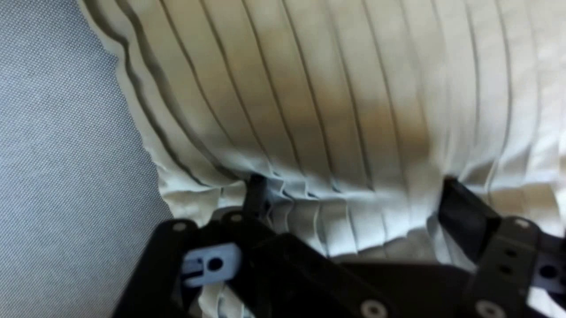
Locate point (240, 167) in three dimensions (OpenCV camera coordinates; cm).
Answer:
(-2.1, 0.4, 15.1)

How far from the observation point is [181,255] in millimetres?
96

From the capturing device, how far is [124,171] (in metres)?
0.218

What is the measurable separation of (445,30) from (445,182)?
69 mm

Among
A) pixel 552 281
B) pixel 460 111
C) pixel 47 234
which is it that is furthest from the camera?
pixel 47 234

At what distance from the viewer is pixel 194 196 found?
161 mm

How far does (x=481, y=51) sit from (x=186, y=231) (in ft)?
0.450

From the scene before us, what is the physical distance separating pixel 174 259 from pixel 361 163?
0.089m

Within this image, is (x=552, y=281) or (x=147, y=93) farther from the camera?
(x=147, y=93)

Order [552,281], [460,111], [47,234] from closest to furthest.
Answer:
1. [552,281]
2. [460,111]
3. [47,234]

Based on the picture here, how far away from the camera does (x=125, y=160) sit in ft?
0.712

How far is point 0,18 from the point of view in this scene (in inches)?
7.29

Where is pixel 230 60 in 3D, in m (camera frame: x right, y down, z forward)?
(-0.023, -0.042, 0.137)

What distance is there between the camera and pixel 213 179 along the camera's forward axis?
0.154 metres

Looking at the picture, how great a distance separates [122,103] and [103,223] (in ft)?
0.275

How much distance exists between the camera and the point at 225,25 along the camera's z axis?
134mm

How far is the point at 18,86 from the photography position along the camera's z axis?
194mm

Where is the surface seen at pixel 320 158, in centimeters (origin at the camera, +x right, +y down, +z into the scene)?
(1.6, 0.0, 14.5)

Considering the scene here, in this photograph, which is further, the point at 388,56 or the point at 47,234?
the point at 47,234

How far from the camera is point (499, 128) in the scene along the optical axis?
5.74 inches

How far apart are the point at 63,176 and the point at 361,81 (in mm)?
195

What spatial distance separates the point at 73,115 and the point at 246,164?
0.130m
